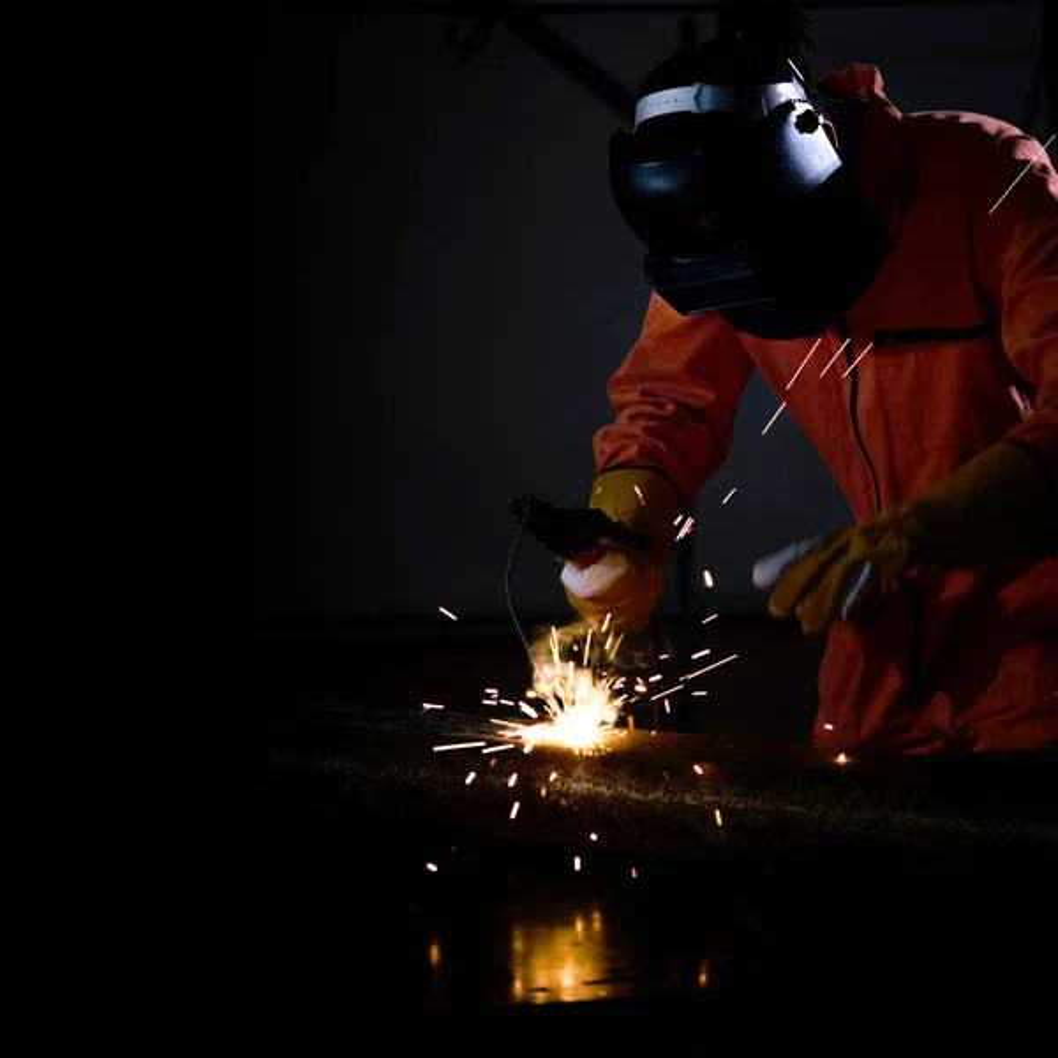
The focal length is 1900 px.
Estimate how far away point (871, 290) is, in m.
2.00
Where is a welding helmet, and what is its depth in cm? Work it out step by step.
Location: (741, 193)
Endpoints: (670, 59), (819, 330)
Size in pixels = sqrt((819 - 670)**2 + (330 - 59)**2) = 309 px
Physical size ~ 31.5 cm
Depth = focal length * physical size / size in pixels = 1900 * 31.5 / 309 = 193.7 cm
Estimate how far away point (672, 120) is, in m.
1.92
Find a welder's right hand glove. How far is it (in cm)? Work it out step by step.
Location: (626, 566)
Endpoints: (607, 628), (648, 471)
Size in pixels = sqrt((648 - 607)**2 + (628 - 471)**2) = 162 px
Physical size ~ 18.4 cm
Depth = focal length * physical size / size in pixels = 1900 * 18.4 / 162 = 215.8 cm
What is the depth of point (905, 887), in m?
1.78
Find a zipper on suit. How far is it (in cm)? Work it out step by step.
Location: (877, 489)
Endpoints: (841, 316), (916, 686)
Size in pixels = sqrt((916 - 841)**2 + (686 - 316)**2) = 378 px
Physical size ~ 39.9 cm
Depth = focal length * physical size / size in pixels = 1900 * 39.9 / 378 = 200.6 cm
